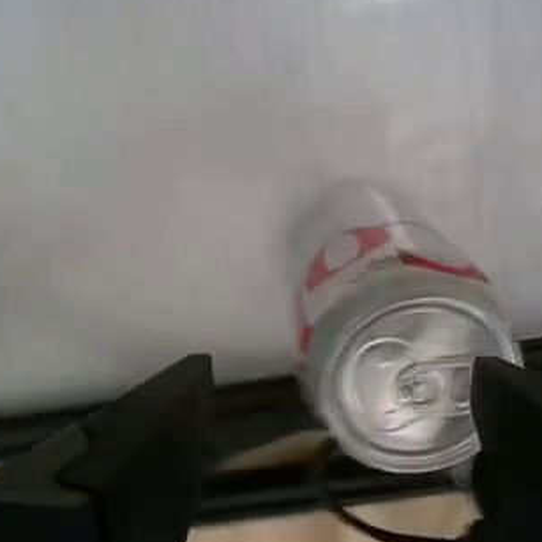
I need the width of the can at (398, 316). Use mm. Answer: I'd put it at 59 mm.
what is distance of the can at (398, 316) to the camera
Use mm. Answer: It's about 155 mm away.
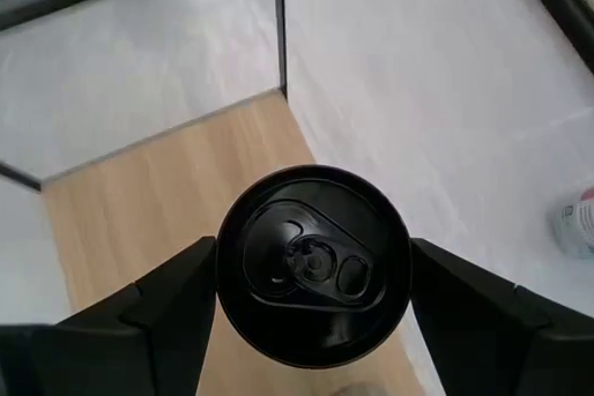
I need the width of the black lid at (313, 239). Use mm. Answer: I'd put it at 49 mm.
what is distance of the black lid at (313, 239) to the camera
Use mm. Answer: It's about 94 mm away.
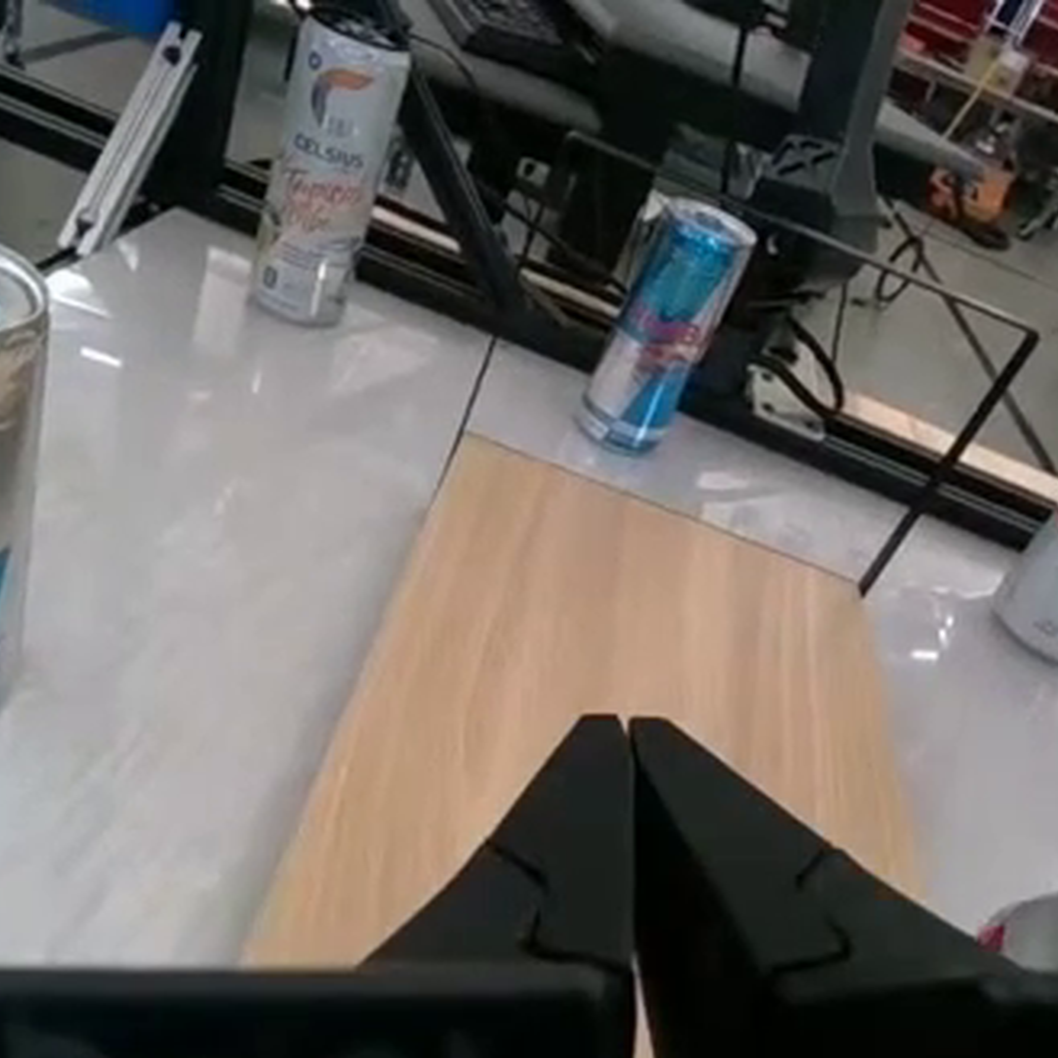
I need the width of the blue-and-silver can at (702, 242). Use mm. Answer: I'd put it at 50 mm.
what is distance of the blue-and-silver can at (702, 242) to the camera
Use mm. Answer: It's about 535 mm away.
